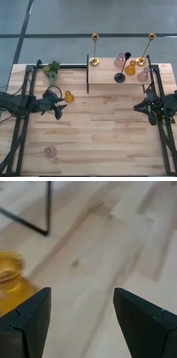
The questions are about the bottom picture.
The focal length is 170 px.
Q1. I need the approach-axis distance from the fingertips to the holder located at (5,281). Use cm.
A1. About 4 cm.

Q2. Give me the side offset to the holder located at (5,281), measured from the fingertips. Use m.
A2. Left 0.07 m.

